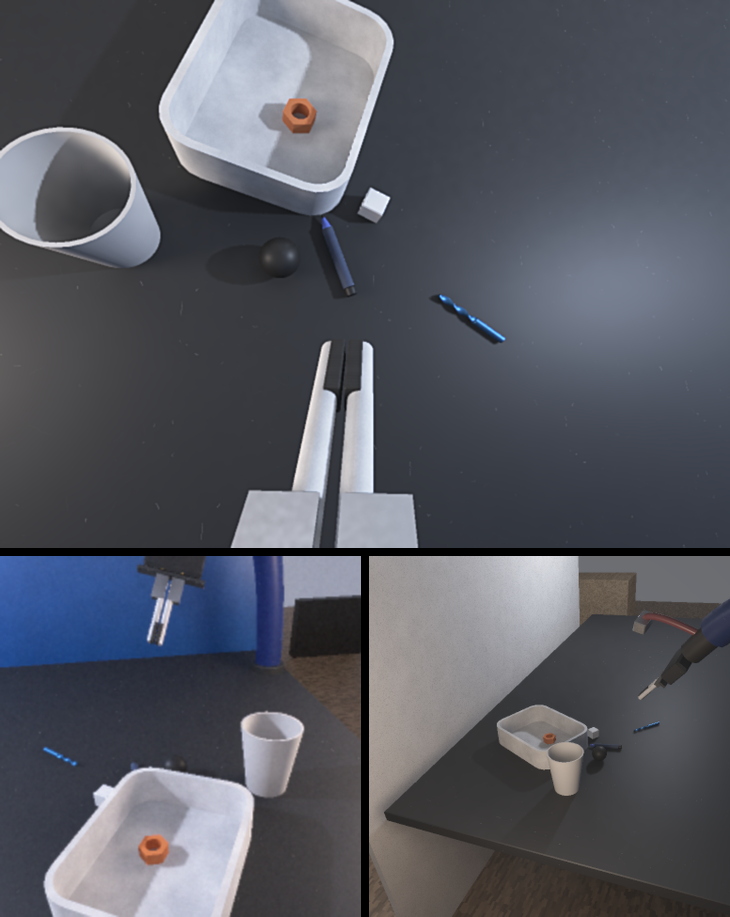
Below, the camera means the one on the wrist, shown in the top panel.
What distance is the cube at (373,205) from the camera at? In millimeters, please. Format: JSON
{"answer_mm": 385}
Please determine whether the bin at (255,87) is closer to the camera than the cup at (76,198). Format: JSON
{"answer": false}
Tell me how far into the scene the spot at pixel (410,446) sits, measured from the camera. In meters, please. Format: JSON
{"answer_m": 0.360}
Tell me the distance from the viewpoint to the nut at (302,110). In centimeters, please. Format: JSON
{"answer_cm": 40.7}
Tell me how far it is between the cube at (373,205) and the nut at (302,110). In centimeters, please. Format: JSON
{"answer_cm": 13.8}
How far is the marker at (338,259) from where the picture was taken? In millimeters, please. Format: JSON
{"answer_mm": 375}
